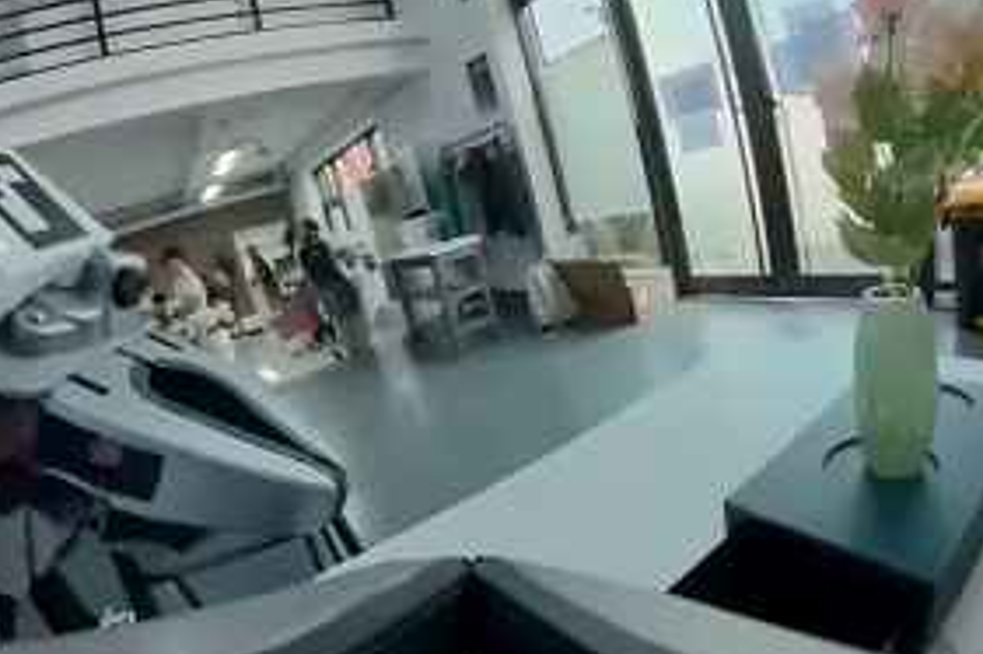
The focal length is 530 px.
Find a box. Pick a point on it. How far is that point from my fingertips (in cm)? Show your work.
Where the fingertips would meet: pixel (447, 553), depth: about 10.7 cm
Box: pixel (613, 292), depth: about 346.4 cm
Forward = object depth - fingertip depth = 346.4 - 10.7 = 335.7 cm
Right of the fingertips: about 89.8 cm
Down from the fingertips: about -13.7 cm
Straight-line distance = sqrt(forward^2 + right^2 + down^2) = sqrt(335.7^2 + 89.8^2 + (-13.7)^2) = 347.8 cm
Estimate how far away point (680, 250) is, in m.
3.55
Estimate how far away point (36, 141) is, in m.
3.22
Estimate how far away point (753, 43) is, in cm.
265.5
